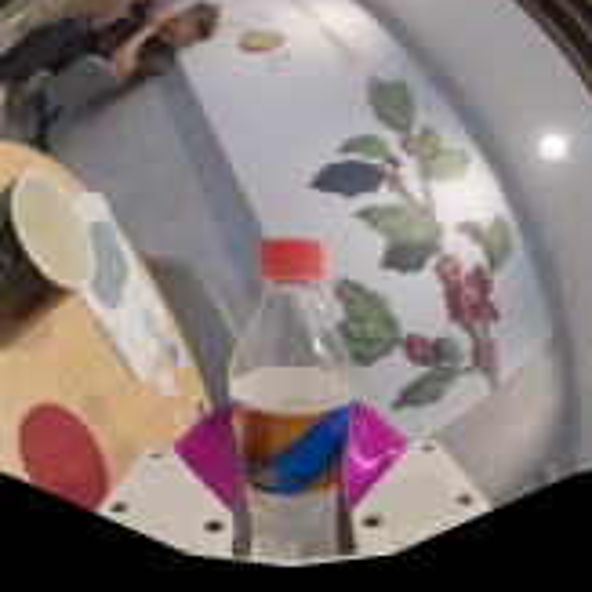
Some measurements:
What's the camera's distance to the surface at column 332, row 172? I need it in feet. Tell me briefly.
Estimated at 4.3 feet.
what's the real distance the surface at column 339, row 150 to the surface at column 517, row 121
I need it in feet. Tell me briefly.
~3.4 feet
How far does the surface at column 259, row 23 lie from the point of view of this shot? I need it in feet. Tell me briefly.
Close to 4.4 feet.
